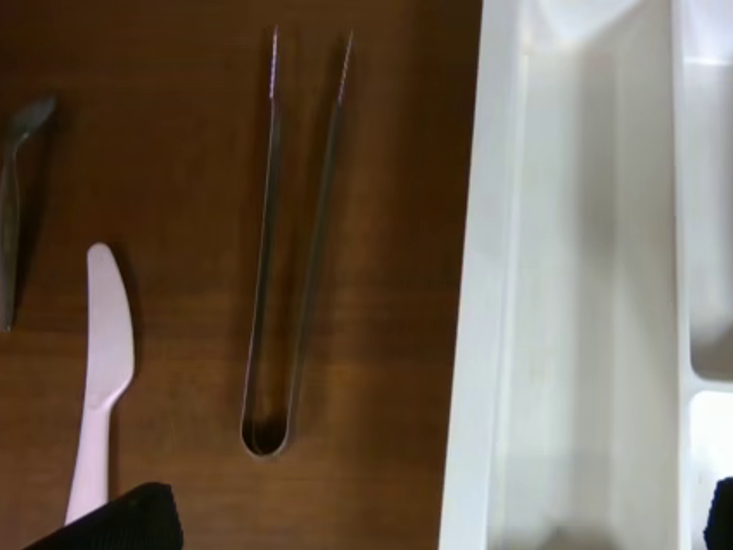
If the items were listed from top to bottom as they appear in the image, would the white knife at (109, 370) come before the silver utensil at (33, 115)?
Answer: No
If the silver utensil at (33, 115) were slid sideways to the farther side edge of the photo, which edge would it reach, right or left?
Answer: Right
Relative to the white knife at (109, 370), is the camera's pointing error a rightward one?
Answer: Yes
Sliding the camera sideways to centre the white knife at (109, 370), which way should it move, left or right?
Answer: Left
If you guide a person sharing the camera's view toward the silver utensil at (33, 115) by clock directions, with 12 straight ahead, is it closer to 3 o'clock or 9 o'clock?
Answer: 9 o'clock
